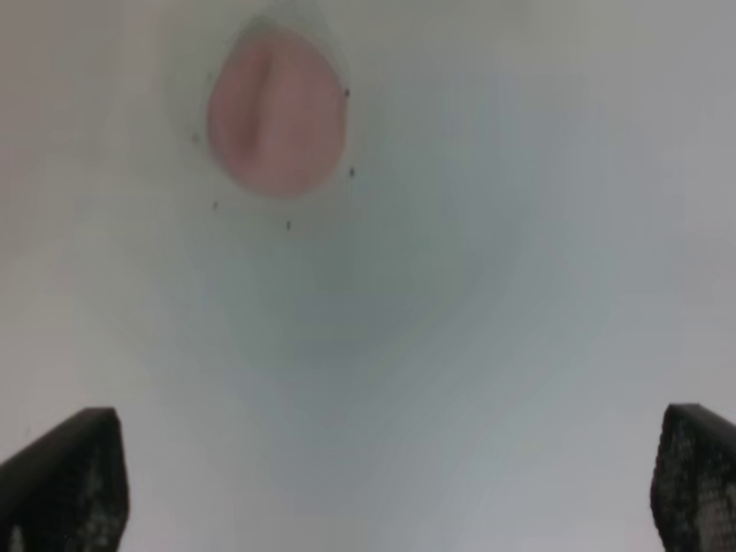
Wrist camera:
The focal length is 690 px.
(1) Using depth, how far is point (406, 530) from point (109, 131)? No need to be exact.
Solution: 23 centimeters
(2) Point (242, 476) to point (585, 77), how far? No need to be exact.
Solution: 24 centimeters
(3) Give a pixel on a peach, and its distance along the optical axis in centimeters. Not visible? Then just say n/a.
Solution: (277, 109), 32 centimeters
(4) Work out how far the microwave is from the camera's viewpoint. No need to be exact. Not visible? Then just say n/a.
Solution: n/a
